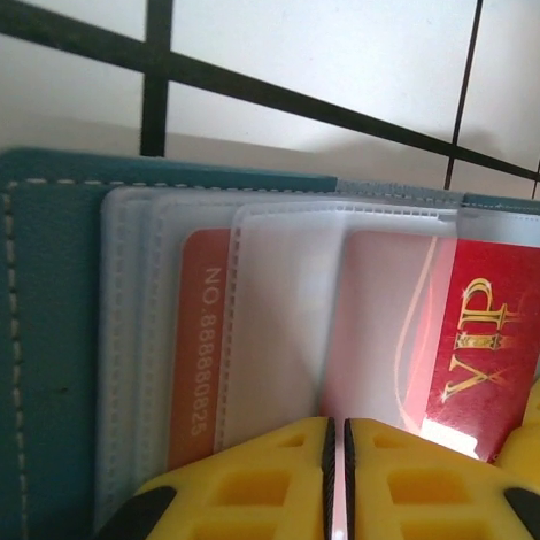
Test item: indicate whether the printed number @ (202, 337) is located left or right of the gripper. Aligning the TCP with the printed number @ (202, 337) requires a shift to the left.
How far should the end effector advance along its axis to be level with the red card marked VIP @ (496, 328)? Looking down the gripper's axis, the fingertips are behind the red card marked VIP @ (496, 328) by 1.8 centimeters.
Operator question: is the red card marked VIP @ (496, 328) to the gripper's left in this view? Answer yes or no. No
